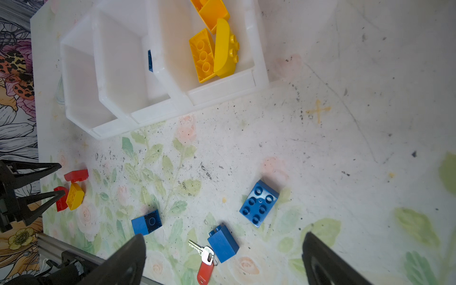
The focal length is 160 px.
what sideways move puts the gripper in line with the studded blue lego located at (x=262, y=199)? 4.8 cm right
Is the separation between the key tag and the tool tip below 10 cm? nope
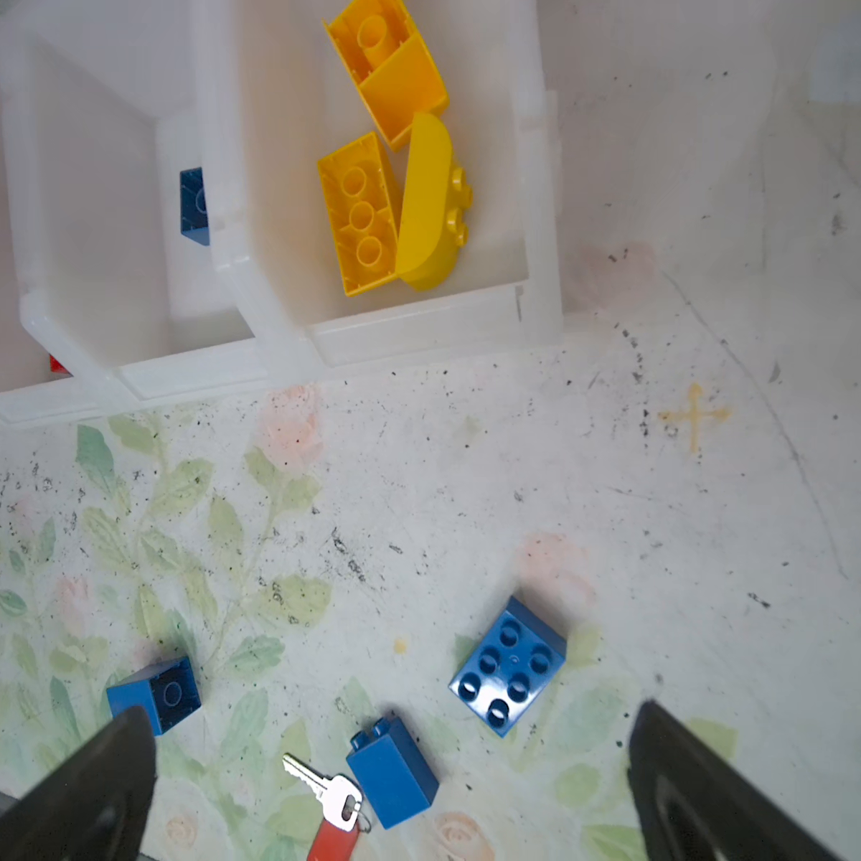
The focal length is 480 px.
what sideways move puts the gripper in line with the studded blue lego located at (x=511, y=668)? 5.3 cm right
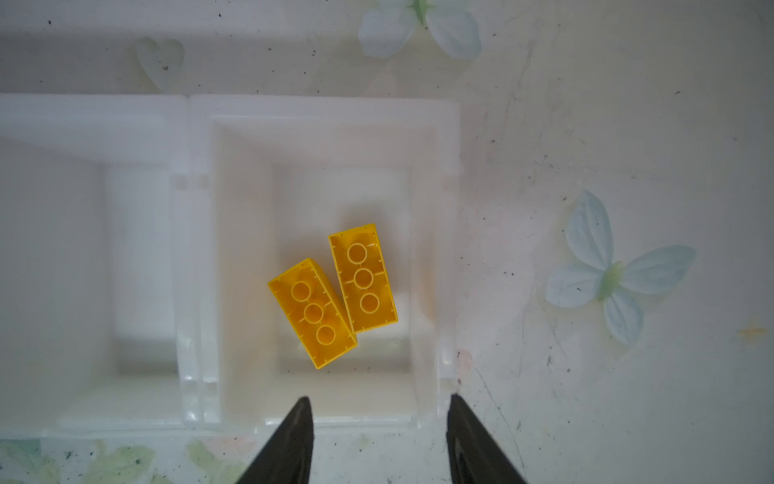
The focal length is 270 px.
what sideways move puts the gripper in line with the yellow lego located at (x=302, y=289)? 5.3 cm left
